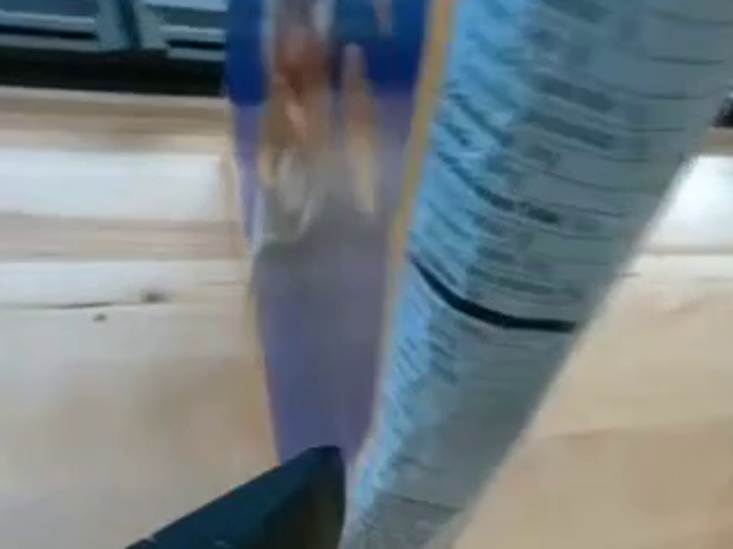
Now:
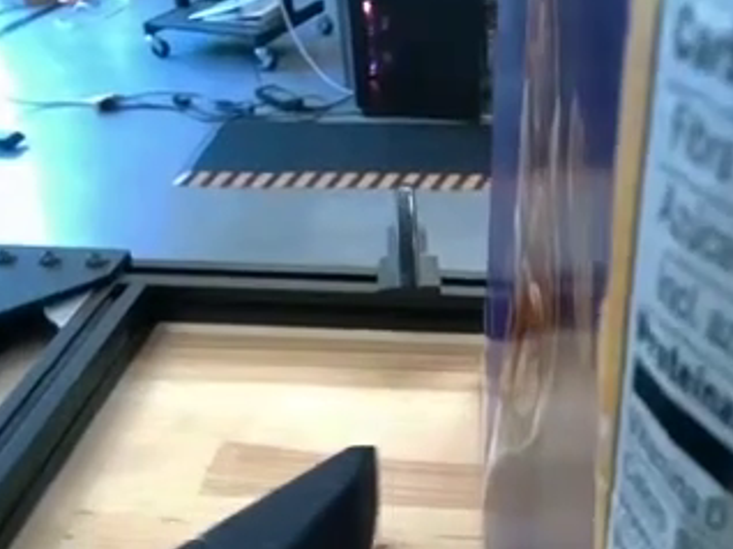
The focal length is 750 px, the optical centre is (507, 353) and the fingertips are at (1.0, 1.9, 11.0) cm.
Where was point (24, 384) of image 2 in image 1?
out of view
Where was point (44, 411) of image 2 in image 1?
out of view
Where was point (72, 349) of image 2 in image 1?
out of view
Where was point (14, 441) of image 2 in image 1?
out of view
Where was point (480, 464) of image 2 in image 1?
[233, 221]
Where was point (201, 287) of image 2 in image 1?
out of view
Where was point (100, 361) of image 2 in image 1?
out of view
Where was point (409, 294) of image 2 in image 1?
[132, 55]
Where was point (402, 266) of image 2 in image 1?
[122, 25]
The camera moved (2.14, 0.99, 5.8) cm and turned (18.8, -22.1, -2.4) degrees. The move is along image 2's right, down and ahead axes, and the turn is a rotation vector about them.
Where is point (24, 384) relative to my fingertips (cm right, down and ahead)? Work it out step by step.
Match in image 1: out of view, so can't triangulate
Depth ≈ 27.2 cm
Right of the camera ≈ -17.7 cm
Down from the camera ≈ 1.1 cm
Offset = (right, down, depth) - fingertips = (-17.7, 1.1, 27.2) - (1.0, 1.9, 11.0) = (-18.7, -0.8, 16.2) cm
Between the fingers? no
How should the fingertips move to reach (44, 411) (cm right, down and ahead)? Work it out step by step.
Match in image 1: out of view, so can't triangulate
Depth ≈ 26.3 cm
Right of the camera ≈ -16.4 cm
Down from the camera ≈ 2.1 cm
Offset = (right, down, depth) - fingertips = (-16.4, 2.1, 26.3) - (1.0, 1.9, 11.0) = (-17.4, 0.2, 15.3) cm
Between the fingers? no
